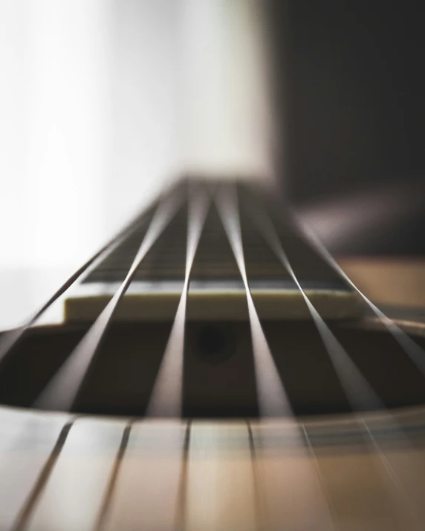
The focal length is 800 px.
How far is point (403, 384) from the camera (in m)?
0.14
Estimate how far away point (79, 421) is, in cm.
11.1
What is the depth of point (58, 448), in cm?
10.6
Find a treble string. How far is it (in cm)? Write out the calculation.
Location: (260, 343)
Endpoints: (224, 187), (276, 414)
Apparent span = √((276 - 224)² + (414 - 187)²) = 233 px
Physical span ≈ 3.9 cm
Distance from the camera = focal length × physical span / apparent span = 800 × 3.9 / 233 = 13.4 cm
